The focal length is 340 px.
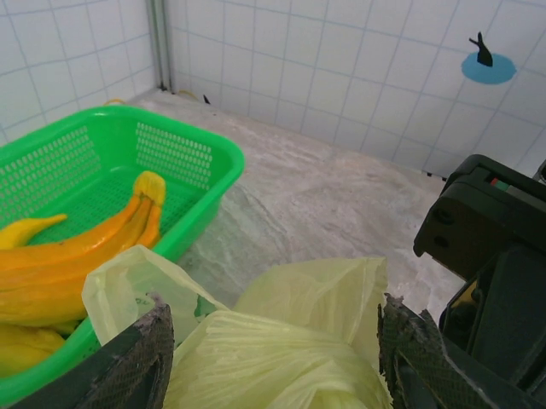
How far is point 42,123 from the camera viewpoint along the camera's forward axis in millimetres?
588

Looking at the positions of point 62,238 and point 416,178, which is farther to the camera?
point 416,178

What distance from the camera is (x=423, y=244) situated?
0.149 meters

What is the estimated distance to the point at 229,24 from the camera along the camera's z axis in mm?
696

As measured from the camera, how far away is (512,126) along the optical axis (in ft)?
1.974

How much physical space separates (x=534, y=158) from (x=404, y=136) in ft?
0.767

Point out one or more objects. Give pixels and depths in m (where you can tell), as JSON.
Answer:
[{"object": "green basket", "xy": [184, 153], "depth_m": 0.494}, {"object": "plastic bag", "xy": [299, 290]}]

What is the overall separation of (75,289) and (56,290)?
0.052 ft

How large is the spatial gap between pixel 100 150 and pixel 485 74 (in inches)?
25.57

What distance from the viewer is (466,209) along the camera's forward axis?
0.374 ft

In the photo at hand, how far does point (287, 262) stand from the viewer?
1.450ft

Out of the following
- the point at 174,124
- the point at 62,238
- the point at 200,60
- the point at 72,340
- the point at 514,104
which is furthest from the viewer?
the point at 200,60

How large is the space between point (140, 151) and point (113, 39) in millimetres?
307

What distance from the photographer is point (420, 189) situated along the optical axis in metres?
0.595

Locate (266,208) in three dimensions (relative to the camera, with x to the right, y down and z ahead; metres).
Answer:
(-0.008, 0.003, 0.514)

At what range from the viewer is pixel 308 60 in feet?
2.215

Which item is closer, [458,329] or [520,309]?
[520,309]

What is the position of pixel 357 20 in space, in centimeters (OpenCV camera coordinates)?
(15.5, -33.5, 59.9)
